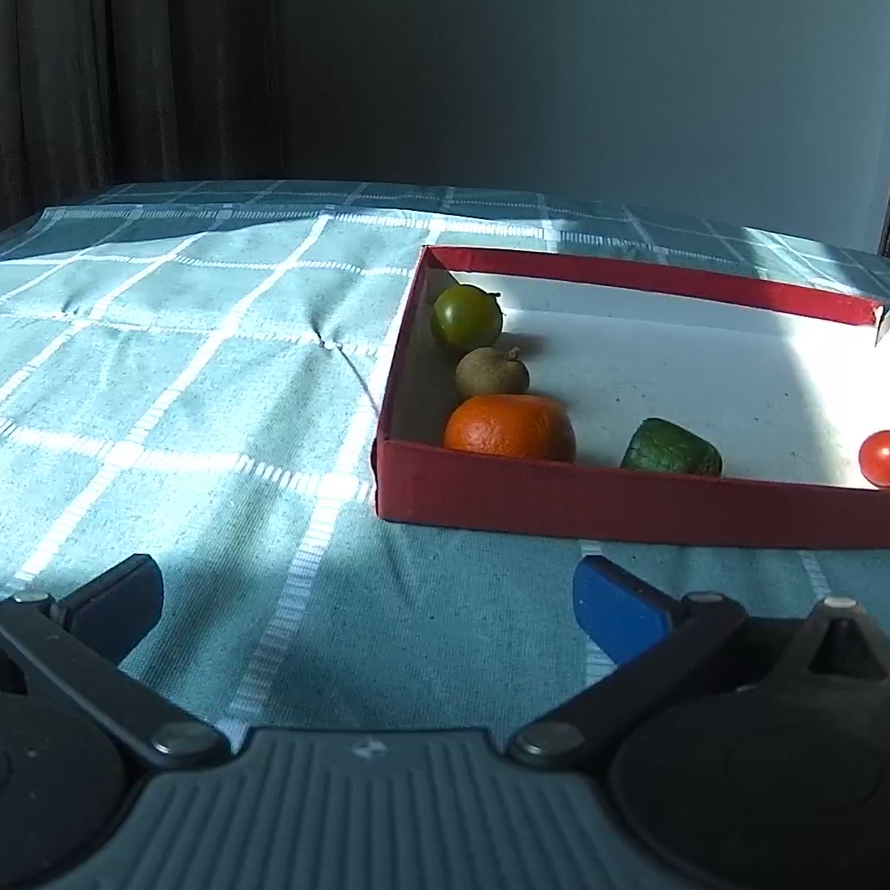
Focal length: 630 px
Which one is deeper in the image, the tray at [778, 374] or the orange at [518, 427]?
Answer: the tray
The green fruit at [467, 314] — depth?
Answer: 28.3 centimeters
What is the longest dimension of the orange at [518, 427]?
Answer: 4.1 centimeters
